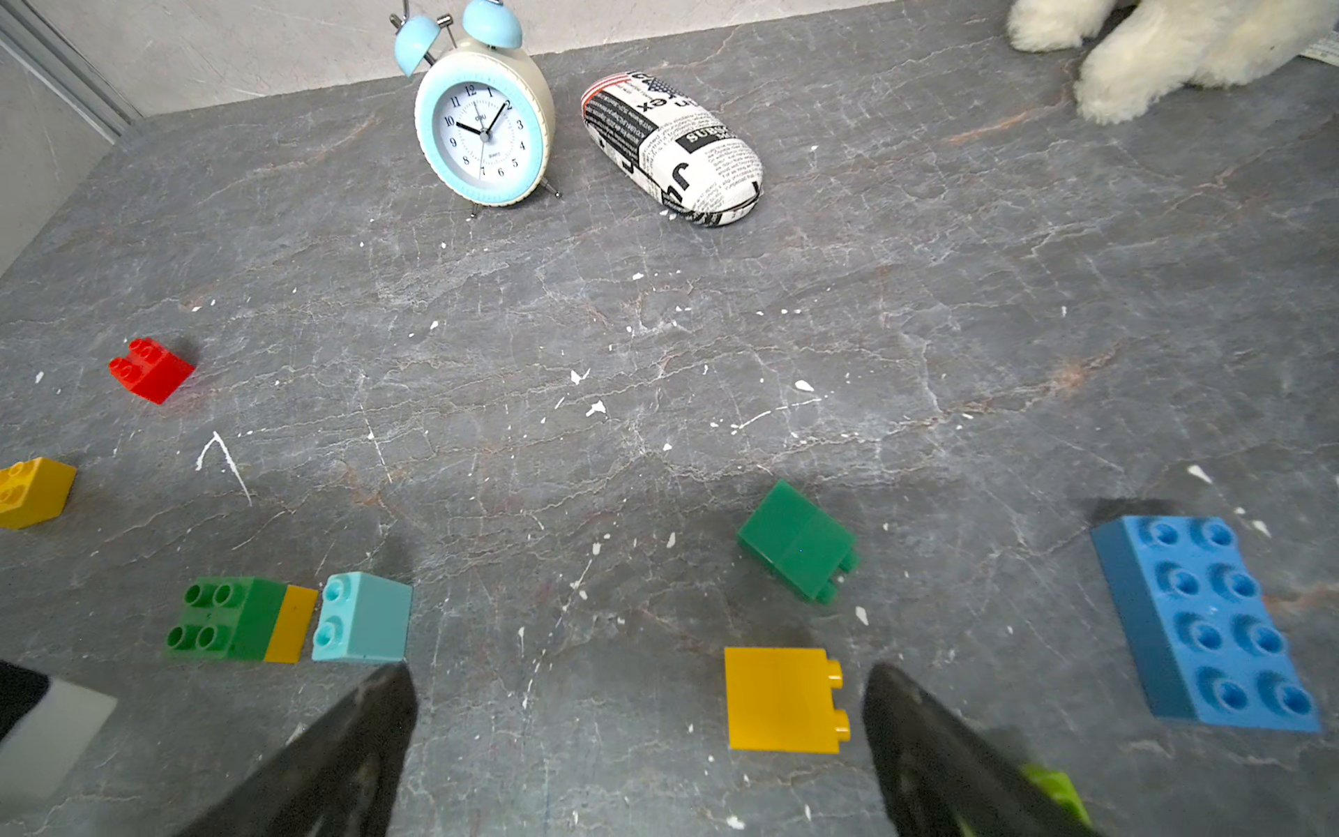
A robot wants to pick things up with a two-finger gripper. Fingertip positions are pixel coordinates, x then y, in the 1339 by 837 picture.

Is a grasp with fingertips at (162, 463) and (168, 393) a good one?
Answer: No

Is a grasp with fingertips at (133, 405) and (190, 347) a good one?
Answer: Yes

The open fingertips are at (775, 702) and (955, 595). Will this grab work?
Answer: No

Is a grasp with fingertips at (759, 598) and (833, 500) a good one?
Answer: Yes

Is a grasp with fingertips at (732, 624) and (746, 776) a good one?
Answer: Yes

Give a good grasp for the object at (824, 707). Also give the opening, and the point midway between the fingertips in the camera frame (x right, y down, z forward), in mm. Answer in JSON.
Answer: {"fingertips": [[776, 621], [792, 786]], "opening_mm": 53, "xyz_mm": [55, 103, 184]}

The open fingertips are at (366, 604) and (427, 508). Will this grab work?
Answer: No

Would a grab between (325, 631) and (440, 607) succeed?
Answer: Yes

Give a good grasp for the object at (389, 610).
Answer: [[370, 694], [404, 558]]

